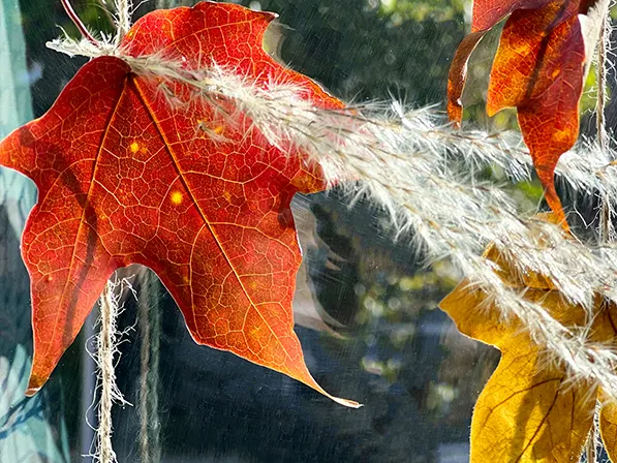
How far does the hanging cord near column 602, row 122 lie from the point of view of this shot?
Estimated at 295 mm.
